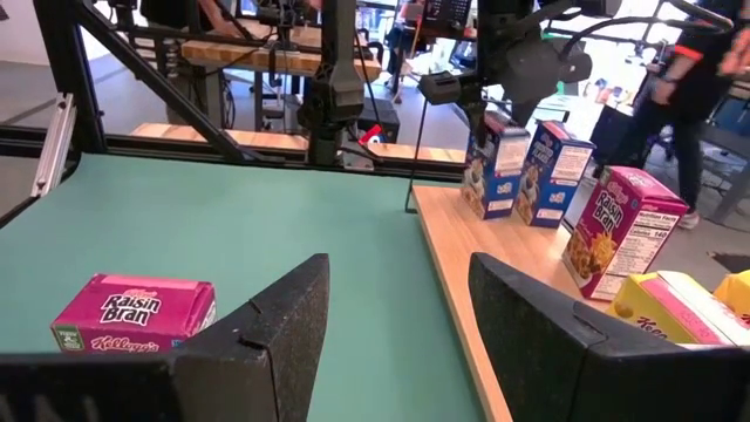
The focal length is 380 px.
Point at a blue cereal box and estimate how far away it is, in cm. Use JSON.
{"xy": [496, 158], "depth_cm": 44.9}
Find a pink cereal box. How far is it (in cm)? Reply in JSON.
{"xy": [131, 314], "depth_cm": 21.0}
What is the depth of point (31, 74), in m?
3.393
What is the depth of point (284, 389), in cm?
6.5
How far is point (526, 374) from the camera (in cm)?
7.9
